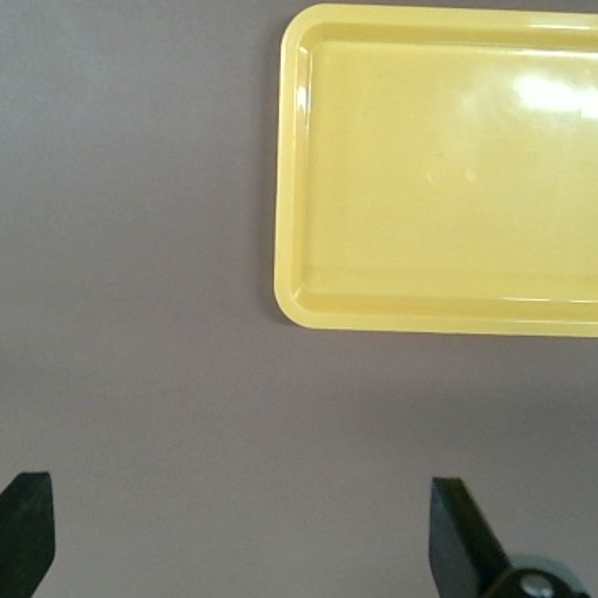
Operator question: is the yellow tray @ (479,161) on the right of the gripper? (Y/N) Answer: Y
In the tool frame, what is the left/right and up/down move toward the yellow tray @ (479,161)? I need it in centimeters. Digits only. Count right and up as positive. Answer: [17.7, 9.5]
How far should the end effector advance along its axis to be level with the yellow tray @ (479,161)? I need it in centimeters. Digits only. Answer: 40.0
